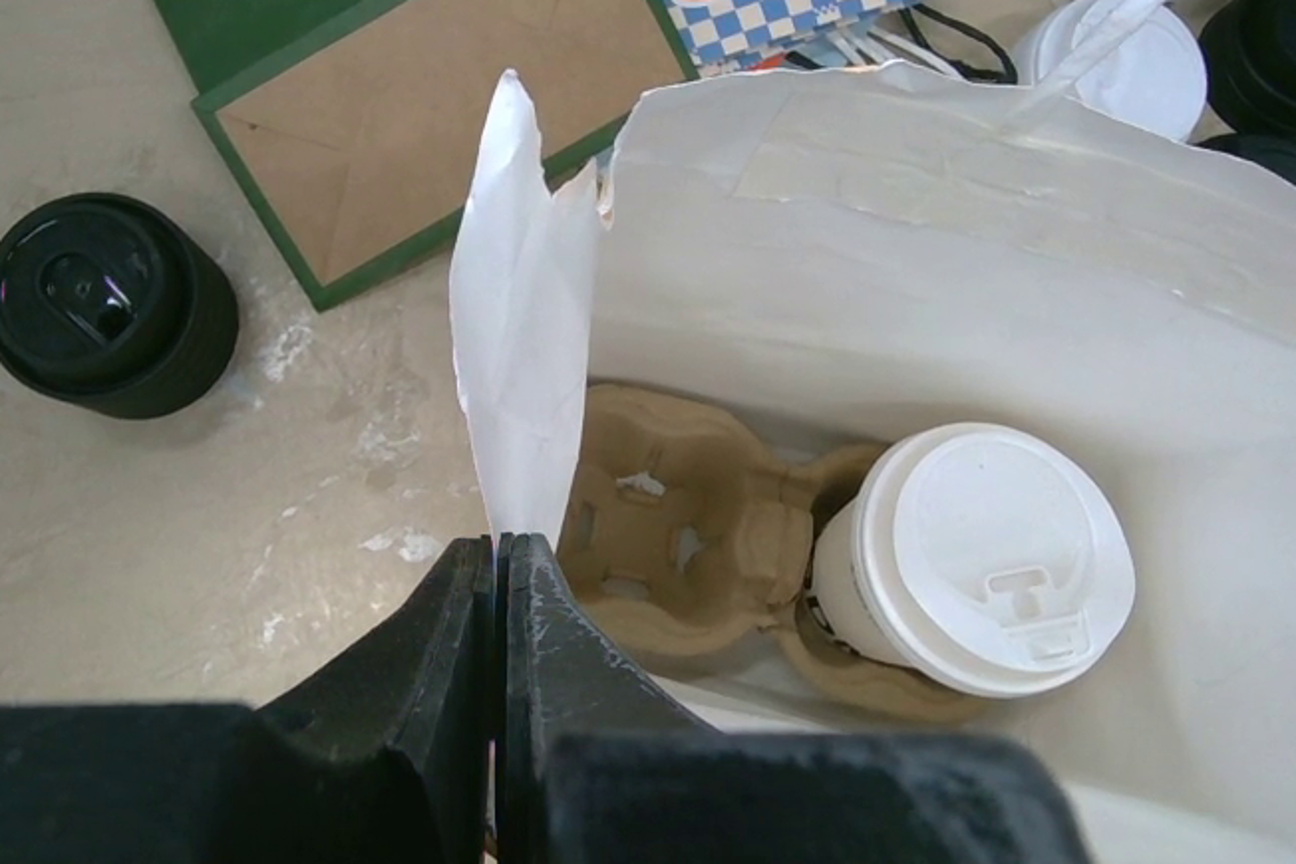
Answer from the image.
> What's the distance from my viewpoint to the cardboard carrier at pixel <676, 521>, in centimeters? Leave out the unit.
35.2
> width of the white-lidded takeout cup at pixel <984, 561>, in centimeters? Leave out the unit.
9.2
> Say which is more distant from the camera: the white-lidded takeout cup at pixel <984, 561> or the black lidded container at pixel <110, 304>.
black lidded container
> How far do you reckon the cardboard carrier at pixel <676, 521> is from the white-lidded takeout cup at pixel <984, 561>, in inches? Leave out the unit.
4.7
